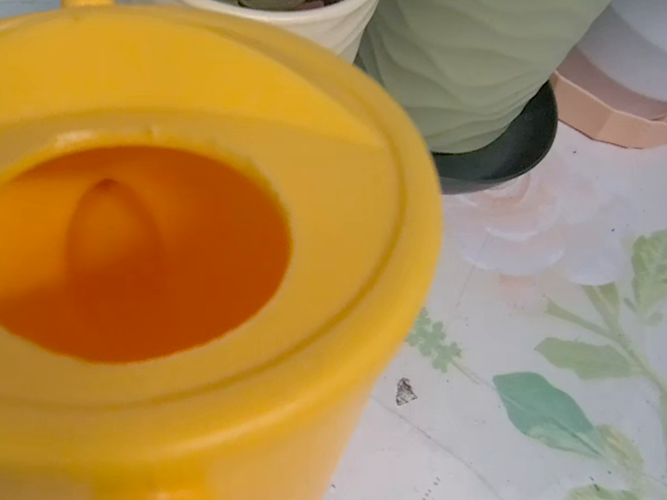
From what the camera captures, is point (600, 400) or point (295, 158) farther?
point (600, 400)

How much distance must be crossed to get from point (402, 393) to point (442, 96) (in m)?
0.127

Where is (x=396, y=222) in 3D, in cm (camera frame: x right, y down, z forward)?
(0.7, -0.3, 7.8)

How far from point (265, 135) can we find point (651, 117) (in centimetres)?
33.9

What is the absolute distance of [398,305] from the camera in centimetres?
6.9

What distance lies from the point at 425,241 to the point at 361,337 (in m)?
0.018

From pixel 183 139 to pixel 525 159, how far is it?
0.272 metres

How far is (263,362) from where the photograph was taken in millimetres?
59

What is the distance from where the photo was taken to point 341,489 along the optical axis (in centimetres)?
21.8

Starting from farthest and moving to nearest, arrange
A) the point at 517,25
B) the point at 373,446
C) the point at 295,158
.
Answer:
the point at 517,25 > the point at 373,446 > the point at 295,158

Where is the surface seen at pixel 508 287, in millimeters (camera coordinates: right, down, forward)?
(82, 21, 307)

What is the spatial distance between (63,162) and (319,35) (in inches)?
5.02

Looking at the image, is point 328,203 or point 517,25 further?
point 517,25

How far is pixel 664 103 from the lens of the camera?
0.365 meters

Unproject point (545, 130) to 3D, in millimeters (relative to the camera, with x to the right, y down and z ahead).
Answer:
(101, -52, 340)

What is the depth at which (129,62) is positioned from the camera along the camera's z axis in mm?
92

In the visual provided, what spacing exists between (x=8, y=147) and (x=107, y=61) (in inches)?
0.88

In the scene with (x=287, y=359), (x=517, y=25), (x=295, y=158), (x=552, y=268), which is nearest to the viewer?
(x=287, y=359)

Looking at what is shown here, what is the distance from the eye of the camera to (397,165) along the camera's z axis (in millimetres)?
86

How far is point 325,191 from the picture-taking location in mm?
80

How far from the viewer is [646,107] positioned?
1.203 feet

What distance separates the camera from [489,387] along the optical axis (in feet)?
0.889
